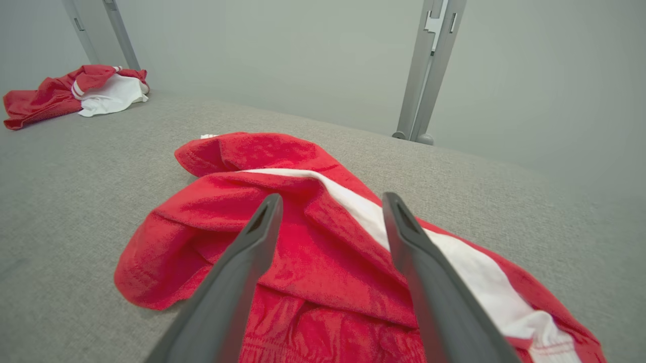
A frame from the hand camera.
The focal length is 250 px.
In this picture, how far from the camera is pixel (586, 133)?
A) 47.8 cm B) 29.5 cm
A) 47.8 cm
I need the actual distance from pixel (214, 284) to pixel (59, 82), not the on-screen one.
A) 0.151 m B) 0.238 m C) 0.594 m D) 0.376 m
C) 0.594 m
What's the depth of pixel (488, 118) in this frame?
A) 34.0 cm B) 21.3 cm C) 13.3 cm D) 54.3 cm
D) 54.3 cm
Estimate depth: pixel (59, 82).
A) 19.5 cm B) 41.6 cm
B) 41.6 cm
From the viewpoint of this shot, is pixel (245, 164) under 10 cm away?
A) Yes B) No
B) No
